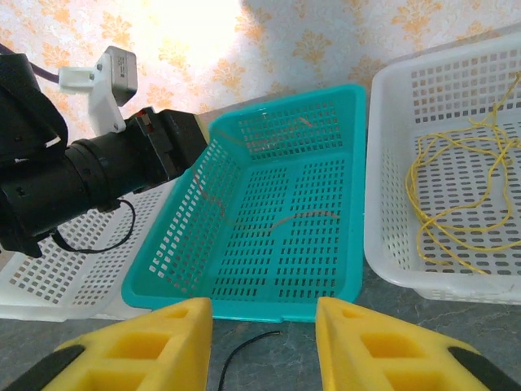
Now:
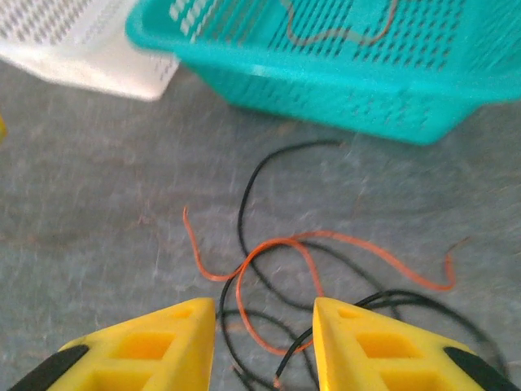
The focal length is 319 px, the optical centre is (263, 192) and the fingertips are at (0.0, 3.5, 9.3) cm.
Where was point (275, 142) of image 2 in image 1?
[236, 340]
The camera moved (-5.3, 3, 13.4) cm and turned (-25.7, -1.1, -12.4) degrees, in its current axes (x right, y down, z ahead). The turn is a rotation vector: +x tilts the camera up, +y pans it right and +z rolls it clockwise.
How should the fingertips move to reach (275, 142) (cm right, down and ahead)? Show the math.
Match in image 1: (236, 340)
Lens distortion: small
Corrected for the turn = (236, 340) rotated by (25.7, 1.1, 12.4) degrees = (231, 181)
Parallax in x = 231 - 275 = -44 px
Pixels from centre = 231 - 263 = -32 px
Depth = (focal length * move right - pixels from centre * move ahead) / parallax = (319 * (-5.3) - (-32) * 13.4) / (-44) = (-1690.7 - (-428.8)) / (-44) = -1261.9 / (-44) = 28.7 cm
Right of the camera = (x - centre x) * depth / focal length = (275 - 263) * 28.7 / 319 = 1.1 cm
Down from the camera = (y - centre y) * depth / focal length = (142 - 192) * 28.7 / 319 = -4.5 cm
Offset = (right, down, depth) - fingertips = (1.1, -4.5, 28.7) - (0.0, 3.5, 9.3) = (1.1, -8.0, 19.4) cm
Between the fingers? no
